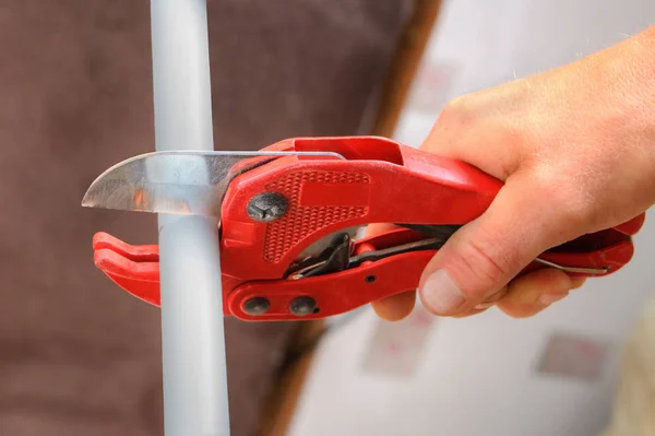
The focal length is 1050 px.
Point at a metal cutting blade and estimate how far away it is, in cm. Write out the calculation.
Pixel: (174, 180)
Edge pixels: (84, 196), (342, 156)
Size in the image = sqrt((342 - 84)^2 + (196 - 156)^2) = 261 px
Physical size ≈ 9.5 cm
Depth = focal length * physical size / size in the image = 1050 * 9.5 / 261 = 38.2 cm
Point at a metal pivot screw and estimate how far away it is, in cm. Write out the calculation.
Pixel: (268, 207)
Edge pixels: (248, 211), (287, 203)
Size in the image = sqrt((287 - 248)^2 + (211 - 203)^2) = 40 px
Physical size ≈ 1.5 cm
Depth = focal length * physical size / size in the image = 1050 * 1.5 / 40 = 39.4 cm
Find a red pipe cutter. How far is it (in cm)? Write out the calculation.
Pixel: (314, 220)
Edge pixels: (83, 202), (638, 228)
Size in the image = sqrt((638 - 83)^2 + (228 - 202)^2) = 556 px
Physical size ≈ 21.5 cm
Depth = focal length * physical size / size in the image = 1050 * 21.5 / 556 = 40.6 cm
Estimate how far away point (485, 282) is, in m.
0.426
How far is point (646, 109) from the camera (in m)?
0.413
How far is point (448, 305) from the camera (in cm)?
44.0
